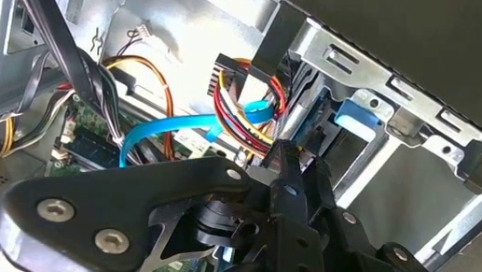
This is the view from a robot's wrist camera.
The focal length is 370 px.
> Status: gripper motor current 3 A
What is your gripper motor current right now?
My gripper motor current is 3 A.
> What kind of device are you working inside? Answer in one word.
Computer
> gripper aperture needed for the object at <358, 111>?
0.010 m.
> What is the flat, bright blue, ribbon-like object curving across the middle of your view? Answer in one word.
Cable
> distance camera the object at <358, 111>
0.142 m.
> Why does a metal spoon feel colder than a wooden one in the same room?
Metal conducts heat away from the hand faster than wood does, so it feels colder.
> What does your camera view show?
I see a black gripper reaching into an open metal computer case with a blue ribbon-like cable, bundles of coloured wires and a green circuit board.
